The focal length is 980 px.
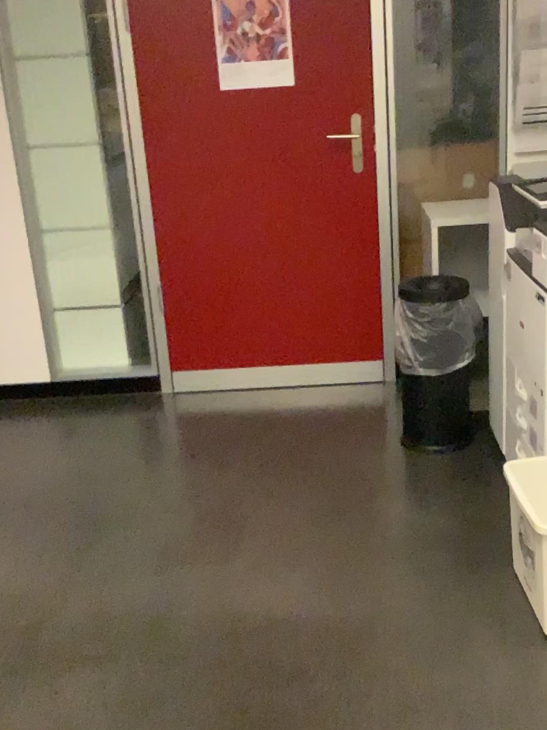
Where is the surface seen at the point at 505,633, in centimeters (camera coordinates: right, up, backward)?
(57, -66, -240)

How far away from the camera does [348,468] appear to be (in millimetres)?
3424

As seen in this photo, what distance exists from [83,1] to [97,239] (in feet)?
3.18

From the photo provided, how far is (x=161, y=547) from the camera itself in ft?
9.80

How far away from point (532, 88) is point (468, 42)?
37cm

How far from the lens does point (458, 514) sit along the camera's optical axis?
119 inches

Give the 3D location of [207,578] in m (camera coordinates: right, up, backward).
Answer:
(-0.19, -0.60, -2.78)

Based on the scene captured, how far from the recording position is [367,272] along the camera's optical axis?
411 centimetres

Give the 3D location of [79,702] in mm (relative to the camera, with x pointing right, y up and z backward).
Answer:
(-449, -780, -2288)

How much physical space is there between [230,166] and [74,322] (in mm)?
1009

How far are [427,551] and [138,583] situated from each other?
2.73 ft

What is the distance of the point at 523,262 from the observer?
2.67m

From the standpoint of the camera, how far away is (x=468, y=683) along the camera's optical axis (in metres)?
2.23

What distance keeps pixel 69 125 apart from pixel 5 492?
1.60 m

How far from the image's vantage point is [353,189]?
400 centimetres

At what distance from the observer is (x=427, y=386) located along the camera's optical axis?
3519 millimetres

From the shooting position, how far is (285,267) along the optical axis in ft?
13.6

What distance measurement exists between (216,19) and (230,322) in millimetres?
1232
